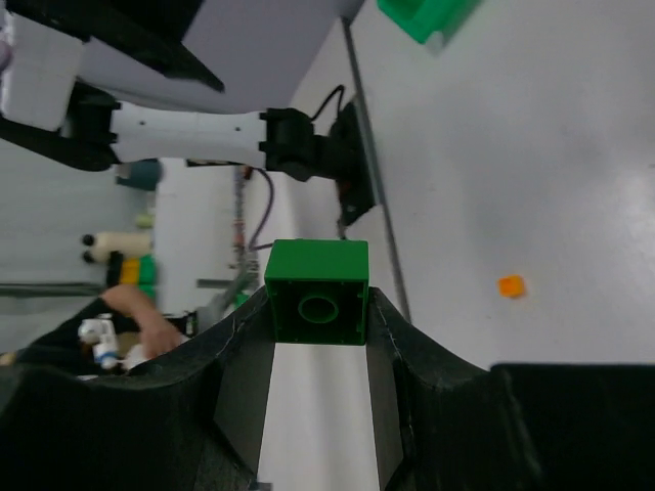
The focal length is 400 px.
If the green brick at (317, 278) and the small orange lego at (513, 285) were lined up directly in front of the lens without changing how far each is from it, which would stay fully visible, the small orange lego at (513, 285) or the green brick at (317, 278)?

the green brick

If the arms must not cross, with one working from the image's left and the other from its right, which object goes to the left arm, the small orange lego at (513, 285) or the green brick at (317, 278)?

the green brick

To move the green brick at (317, 278) onto the spot of the small orange lego at (513, 285) by the shortest path, which way does it go in the image, left or right?

right

